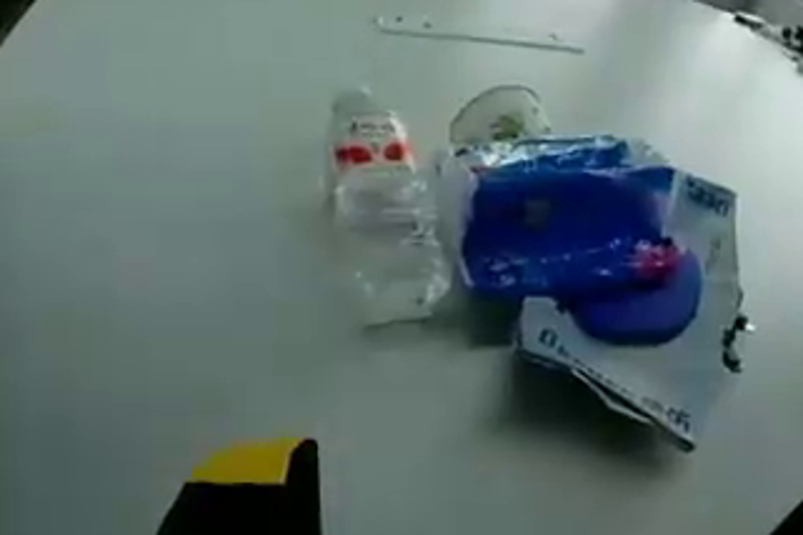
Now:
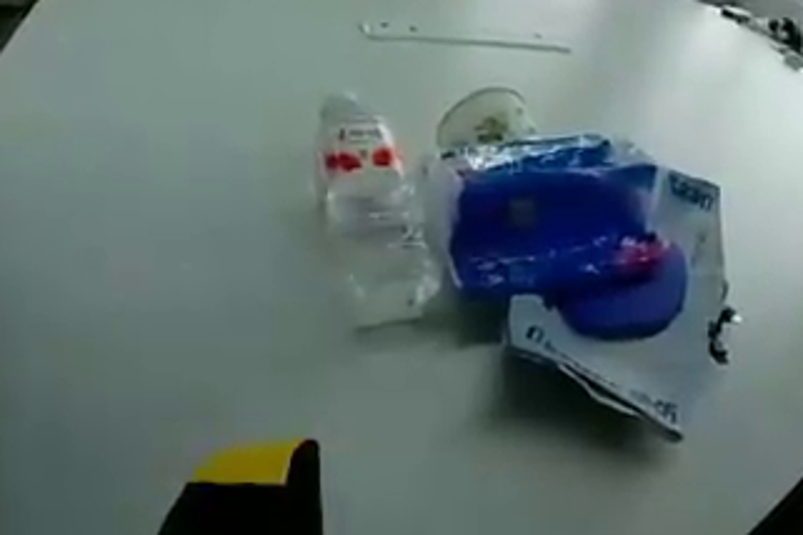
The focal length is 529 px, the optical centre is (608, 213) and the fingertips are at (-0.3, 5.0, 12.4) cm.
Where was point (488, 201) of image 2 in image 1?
[503, 200]
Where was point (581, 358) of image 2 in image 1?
[594, 363]
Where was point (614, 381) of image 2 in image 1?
[626, 387]
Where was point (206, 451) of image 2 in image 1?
[206, 448]
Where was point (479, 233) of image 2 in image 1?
[492, 233]
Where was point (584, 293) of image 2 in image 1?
[597, 297]
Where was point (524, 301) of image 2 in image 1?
[536, 303]
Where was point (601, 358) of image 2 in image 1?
[613, 363]
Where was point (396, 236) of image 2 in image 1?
[406, 233]
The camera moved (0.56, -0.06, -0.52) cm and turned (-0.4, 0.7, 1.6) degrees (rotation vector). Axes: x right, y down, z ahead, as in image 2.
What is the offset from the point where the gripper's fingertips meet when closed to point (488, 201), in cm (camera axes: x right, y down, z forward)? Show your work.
Same point in image 1: (503, 200)
Lens distortion: small
Corrected for the turn = (503, 200) rotated by (0.4, -0.7, -1.6) degrees = (496, 199)
Shift in x = 496 - 488 = 8 px, too small to triangulate
Estimated depth ≈ 28.0 cm
Right of the camera ≈ -6.5 cm
Down from the camera ≈ -0.6 cm
From the fingertips = (right, down, depth) - fingertips = (-6.5, -0.6, 28.0) - (-0.3, 5.0, 12.4) = (-6.2, -5.6, 15.6) cm
Would the fingertips close on that exact spot? no
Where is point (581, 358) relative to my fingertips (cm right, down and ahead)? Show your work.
Same point in image 1: (594, 363)
Lens distortion: small
Corrected for the turn = (594, 363) rotated by (0.4, -0.7, -1.6) degrees = (592, 359)
Shift in x = 592 - 581 = 11 px
Pixels from centre = 592 - 608 = -16 px
Depth = (focal length * move right - pixels from centre * move ahead) / shift = (529 * 0.56 - (-16) * (-0.52)) / 11 = (296.24 - 8.32) / 11 = 287.92 / 11 = 26.2 cm
Right of the camera ≈ -1.4 cm
Down from the camera ≈ 7.4 cm
From the fingertips = (right, down, depth) - fingertips = (-1.4, 7.4, 26.2) - (-0.3, 5.0, 12.4) = (-1.1, 2.4, 13.8) cm
Would the fingertips close on that exact spot? no
